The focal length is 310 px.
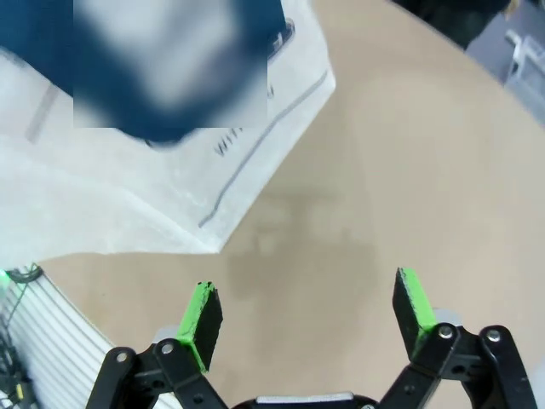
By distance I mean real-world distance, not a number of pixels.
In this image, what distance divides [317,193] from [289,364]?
0.682 ft

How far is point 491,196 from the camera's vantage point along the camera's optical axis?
33.7 cm

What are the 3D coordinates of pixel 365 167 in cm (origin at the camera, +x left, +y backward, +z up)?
(-10.8, -34.7, 5.1)

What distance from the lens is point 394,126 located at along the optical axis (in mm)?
347

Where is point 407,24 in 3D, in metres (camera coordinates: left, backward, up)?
(-0.190, -0.350, 0.264)

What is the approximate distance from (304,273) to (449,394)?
0.935 ft

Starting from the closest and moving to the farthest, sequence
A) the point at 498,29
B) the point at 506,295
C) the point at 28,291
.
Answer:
the point at 506,295 < the point at 28,291 < the point at 498,29

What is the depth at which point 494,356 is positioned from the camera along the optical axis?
0.229 feet

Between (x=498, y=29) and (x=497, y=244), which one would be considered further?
(x=498, y=29)

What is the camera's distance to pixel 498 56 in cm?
116.0

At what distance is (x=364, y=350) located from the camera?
0.339 metres

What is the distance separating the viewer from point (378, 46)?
35.1 cm

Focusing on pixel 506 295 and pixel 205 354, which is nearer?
pixel 205 354

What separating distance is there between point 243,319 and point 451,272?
265mm

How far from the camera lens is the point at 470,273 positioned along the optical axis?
13.20 inches

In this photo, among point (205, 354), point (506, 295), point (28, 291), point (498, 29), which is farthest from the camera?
point (498, 29)

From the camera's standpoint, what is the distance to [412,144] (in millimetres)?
345

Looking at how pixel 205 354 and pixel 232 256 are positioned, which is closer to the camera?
pixel 205 354

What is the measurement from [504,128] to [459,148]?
0.096 metres

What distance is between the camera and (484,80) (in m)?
0.341

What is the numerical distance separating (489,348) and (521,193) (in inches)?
15.35

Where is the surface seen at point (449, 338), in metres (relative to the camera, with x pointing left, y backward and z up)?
(-0.056, -0.082, -0.041)

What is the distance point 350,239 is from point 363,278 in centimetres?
4.9
